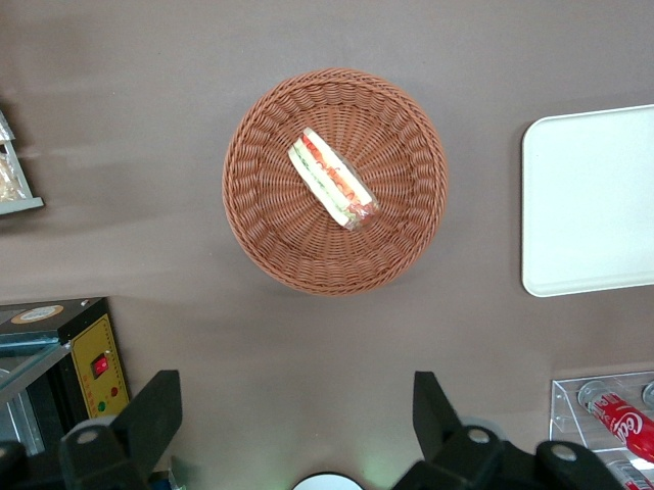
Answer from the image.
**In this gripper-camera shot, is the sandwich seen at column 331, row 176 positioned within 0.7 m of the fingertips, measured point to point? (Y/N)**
Y

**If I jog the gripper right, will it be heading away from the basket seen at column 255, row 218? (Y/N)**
Y

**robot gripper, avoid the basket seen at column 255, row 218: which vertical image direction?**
down

